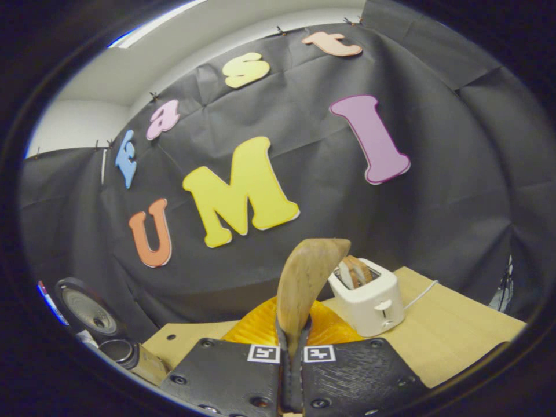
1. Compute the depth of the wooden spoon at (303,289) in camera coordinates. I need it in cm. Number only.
8.4
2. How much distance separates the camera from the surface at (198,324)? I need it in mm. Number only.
659
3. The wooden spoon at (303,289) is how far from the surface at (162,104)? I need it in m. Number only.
1.168
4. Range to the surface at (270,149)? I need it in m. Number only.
0.572
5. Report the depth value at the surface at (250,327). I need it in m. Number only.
0.085
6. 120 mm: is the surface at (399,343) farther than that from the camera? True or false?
true
